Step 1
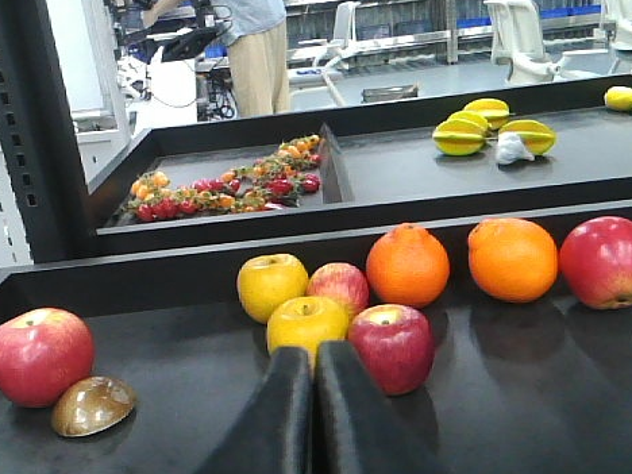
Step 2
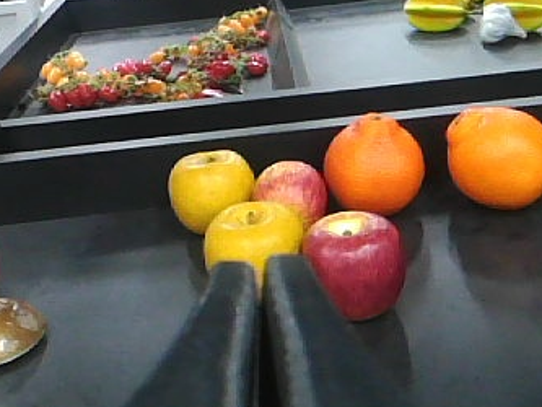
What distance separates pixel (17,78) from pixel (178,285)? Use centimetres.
Roughly 63.0 centimetres
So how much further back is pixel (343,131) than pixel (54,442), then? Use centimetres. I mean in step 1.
Roughly 98.1 centimetres
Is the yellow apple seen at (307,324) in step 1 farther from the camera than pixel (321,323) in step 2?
Yes
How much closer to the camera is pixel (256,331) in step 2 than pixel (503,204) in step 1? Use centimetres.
81.4 centimetres
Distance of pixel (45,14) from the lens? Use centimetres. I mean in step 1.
Roughly 78.4 centimetres
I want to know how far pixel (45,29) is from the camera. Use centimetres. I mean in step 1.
Roughly 77.9 centimetres
